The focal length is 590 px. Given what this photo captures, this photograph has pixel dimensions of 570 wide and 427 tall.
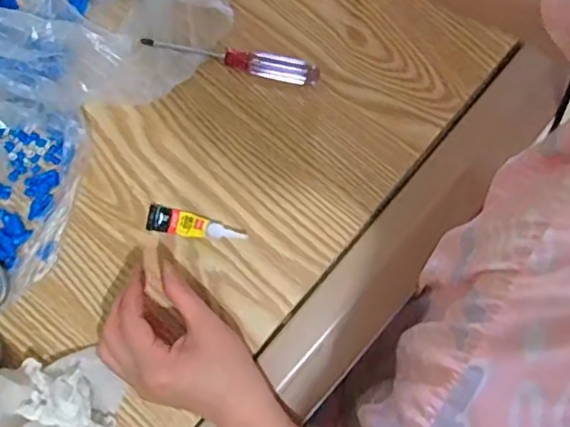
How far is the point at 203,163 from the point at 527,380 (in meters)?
0.285

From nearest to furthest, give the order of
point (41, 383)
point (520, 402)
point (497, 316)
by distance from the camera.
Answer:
1. point (520, 402)
2. point (497, 316)
3. point (41, 383)

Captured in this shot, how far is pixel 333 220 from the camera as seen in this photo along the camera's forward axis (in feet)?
1.566

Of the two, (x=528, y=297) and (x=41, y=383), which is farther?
(x=41, y=383)

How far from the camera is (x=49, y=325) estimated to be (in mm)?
469

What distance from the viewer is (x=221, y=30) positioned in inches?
19.20

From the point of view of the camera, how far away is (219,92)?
0.485 m

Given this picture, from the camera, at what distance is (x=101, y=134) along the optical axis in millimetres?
481

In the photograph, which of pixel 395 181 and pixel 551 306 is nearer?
pixel 551 306

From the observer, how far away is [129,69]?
47.6 centimetres

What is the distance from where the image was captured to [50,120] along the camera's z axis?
461 millimetres

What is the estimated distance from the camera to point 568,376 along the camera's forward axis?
10.96 inches

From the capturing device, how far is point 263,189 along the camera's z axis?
18.87 inches

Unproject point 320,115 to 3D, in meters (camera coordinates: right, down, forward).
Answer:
(0.029, -0.083, 0.484)

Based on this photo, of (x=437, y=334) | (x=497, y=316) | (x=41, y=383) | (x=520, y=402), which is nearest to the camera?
(x=520, y=402)

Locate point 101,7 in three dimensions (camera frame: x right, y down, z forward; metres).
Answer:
(-0.161, -0.182, 0.492)

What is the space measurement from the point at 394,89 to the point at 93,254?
0.917ft

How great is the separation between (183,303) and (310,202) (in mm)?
128

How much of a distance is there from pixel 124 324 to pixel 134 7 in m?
0.259

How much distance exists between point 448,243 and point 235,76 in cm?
21.7

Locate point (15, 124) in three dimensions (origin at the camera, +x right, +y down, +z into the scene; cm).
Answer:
(-21.8, -7.3, 46.5)

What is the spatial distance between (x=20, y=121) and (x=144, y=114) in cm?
9.8
